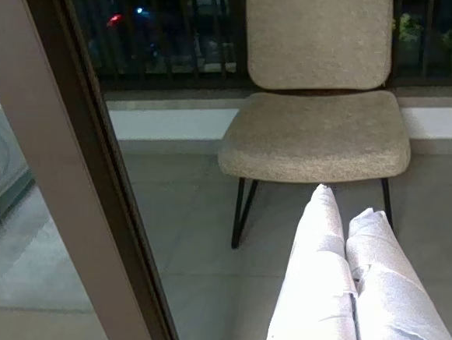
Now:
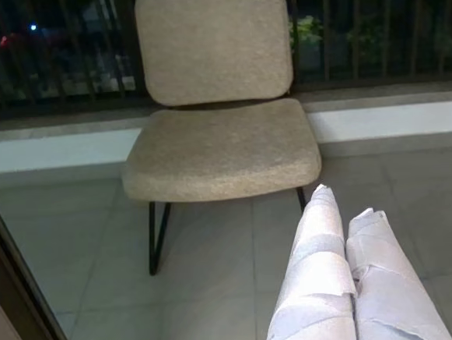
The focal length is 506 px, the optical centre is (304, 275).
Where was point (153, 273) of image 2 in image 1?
[234, 247]
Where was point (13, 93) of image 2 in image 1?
[124, 67]
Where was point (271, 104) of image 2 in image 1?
[366, 95]
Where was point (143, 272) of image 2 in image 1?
[225, 245]
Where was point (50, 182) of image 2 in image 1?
[148, 152]
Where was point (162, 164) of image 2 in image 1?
[256, 143]
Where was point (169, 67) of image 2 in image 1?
[272, 52]
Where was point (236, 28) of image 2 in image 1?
[340, 18]
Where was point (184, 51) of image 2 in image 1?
[288, 37]
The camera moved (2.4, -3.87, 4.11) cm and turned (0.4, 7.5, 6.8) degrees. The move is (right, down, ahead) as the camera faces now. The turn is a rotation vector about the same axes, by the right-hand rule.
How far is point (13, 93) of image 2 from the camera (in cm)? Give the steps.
Match in image 1: (124, 67)
Lens distortion: too large to triangulate
Estimated depth ≈ 207.5 cm
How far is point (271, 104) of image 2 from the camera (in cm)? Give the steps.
Match in image 1: (366, 95)
Lens distortion: small
With the camera's turn undone = (366, 95) rotated by (-0.4, -7.5, -6.8) degrees = (278, 98)
Parallax in x = 278 − 271 = 7 px, too small to triangulate
Estimated depth ≈ 185.5 cm
